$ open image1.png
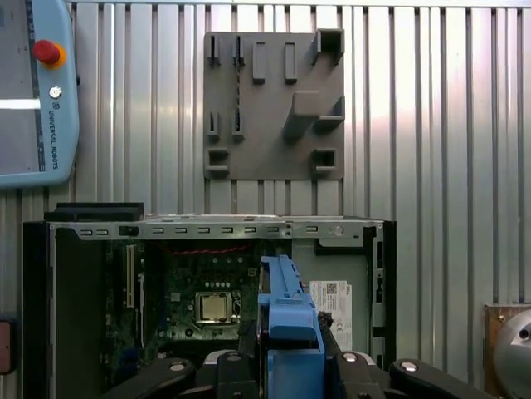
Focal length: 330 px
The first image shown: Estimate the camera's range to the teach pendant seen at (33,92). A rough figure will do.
17 inches
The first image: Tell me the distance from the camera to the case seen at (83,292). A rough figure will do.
15 inches
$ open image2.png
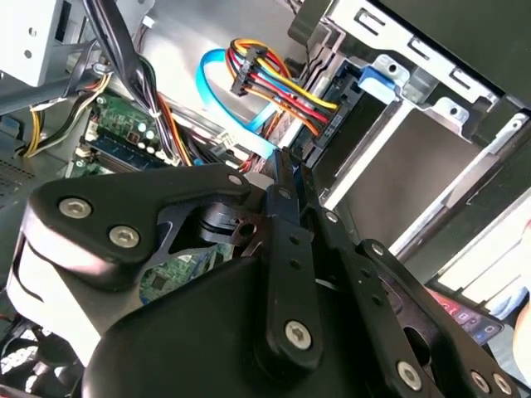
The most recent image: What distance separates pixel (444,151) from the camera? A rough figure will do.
8 inches
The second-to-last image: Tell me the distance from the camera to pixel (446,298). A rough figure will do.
19 inches
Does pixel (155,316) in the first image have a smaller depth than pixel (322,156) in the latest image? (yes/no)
no
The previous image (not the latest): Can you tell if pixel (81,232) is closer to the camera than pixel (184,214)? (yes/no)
yes
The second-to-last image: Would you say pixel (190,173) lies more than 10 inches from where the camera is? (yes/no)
yes
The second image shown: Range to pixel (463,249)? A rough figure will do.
7 inches
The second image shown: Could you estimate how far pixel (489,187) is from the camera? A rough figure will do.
6 inches
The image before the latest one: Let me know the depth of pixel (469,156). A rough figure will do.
19 inches
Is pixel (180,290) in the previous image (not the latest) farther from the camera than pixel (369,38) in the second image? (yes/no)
yes
